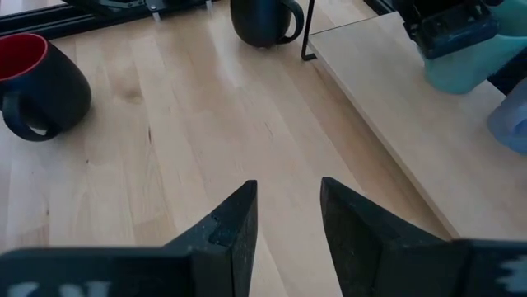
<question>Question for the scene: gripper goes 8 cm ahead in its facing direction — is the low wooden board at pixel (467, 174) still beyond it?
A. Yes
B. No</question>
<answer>A. Yes</answer>
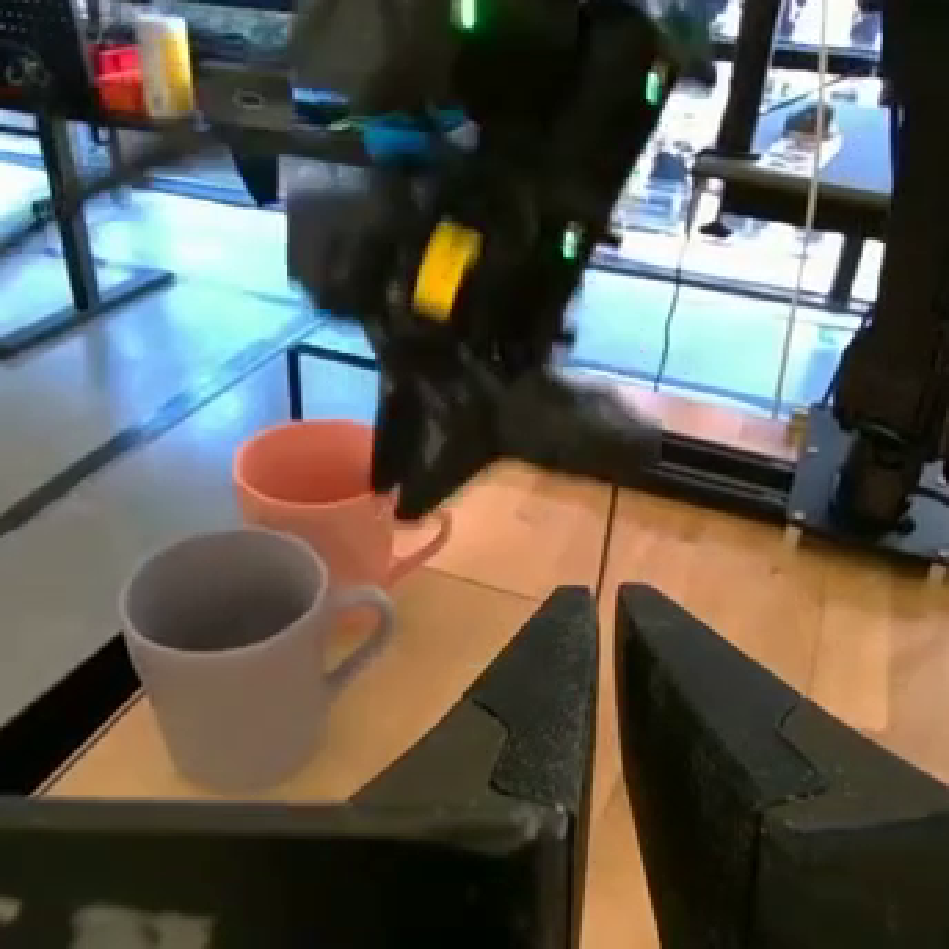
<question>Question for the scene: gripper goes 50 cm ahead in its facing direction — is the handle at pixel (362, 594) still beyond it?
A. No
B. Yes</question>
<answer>A. No</answer>
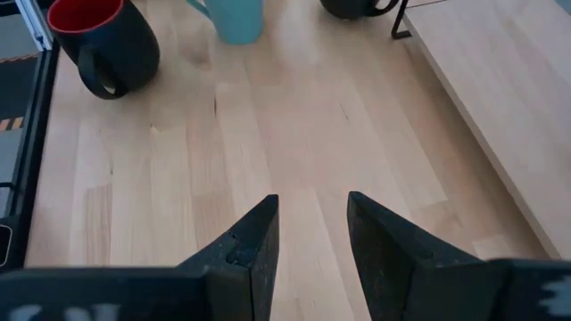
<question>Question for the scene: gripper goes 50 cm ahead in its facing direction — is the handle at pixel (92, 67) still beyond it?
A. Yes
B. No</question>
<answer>B. No</answer>
